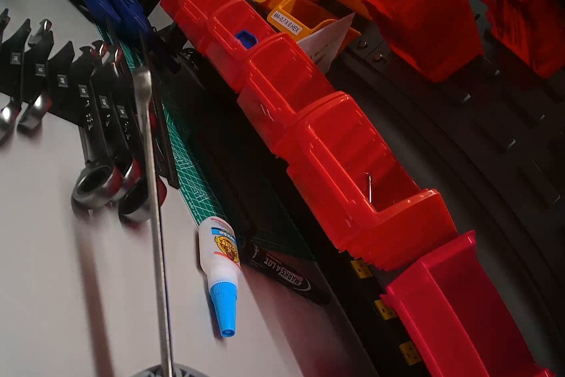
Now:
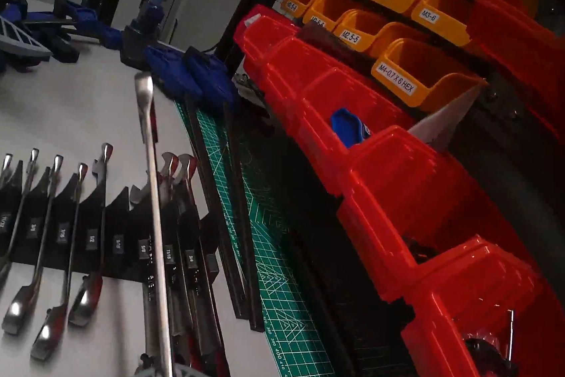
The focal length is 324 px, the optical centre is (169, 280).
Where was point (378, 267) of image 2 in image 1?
[269, 126]
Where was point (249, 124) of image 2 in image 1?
[159, 57]
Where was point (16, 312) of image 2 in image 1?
out of view
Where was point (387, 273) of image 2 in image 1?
[276, 127]
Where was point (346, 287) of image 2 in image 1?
[238, 187]
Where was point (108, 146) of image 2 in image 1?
[47, 22]
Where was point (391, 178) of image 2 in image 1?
[278, 74]
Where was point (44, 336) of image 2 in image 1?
[5, 115]
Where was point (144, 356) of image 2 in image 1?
[88, 161]
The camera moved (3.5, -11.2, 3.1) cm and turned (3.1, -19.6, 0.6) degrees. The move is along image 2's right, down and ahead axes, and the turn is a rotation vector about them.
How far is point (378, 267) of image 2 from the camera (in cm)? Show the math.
Match in image 1: (269, 126)
Lens distortion: too large to triangulate
Depth by eye ≈ 20.1 cm
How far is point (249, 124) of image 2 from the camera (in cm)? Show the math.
Match in image 1: (159, 57)
Lens distortion: too large to triangulate
Depth by eye ≈ 48.5 cm
